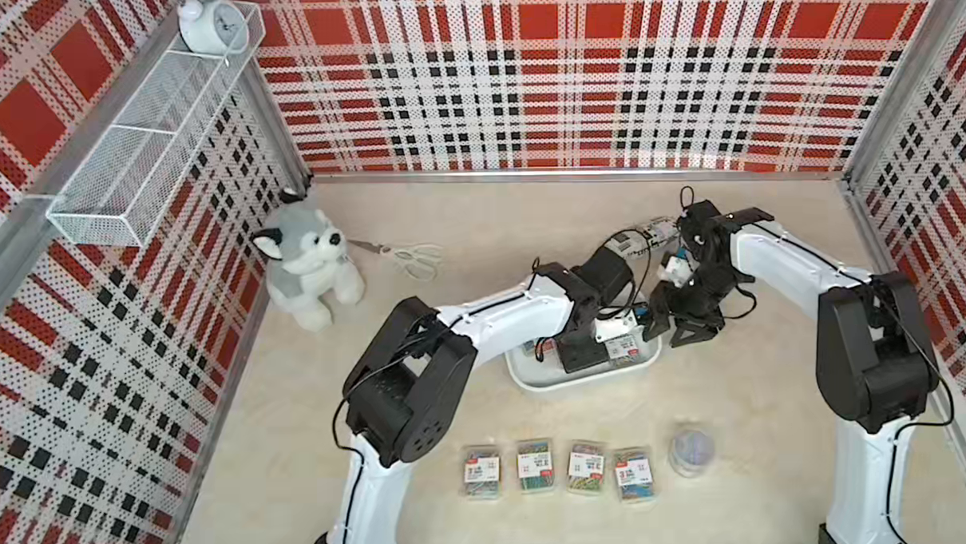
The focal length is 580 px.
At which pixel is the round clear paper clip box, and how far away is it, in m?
(692, 446), 0.846 m
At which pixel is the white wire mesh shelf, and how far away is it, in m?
(119, 192), 0.698 m
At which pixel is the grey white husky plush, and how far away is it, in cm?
(312, 274), 93.6 cm
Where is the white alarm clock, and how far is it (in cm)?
(208, 23), 81.0 cm
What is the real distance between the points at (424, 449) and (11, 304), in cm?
46.7
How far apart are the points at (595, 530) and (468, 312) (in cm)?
42.2
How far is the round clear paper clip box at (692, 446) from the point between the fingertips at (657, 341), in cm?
16.7
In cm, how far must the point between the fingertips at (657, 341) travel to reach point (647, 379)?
6.5
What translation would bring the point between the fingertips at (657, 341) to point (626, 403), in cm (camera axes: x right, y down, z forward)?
-5.2, 9.4, -1.8
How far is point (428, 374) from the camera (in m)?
0.521
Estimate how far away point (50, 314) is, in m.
0.658
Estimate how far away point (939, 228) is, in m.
1.025
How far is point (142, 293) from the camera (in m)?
0.801
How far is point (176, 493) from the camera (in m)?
0.870
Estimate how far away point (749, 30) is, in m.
1.033
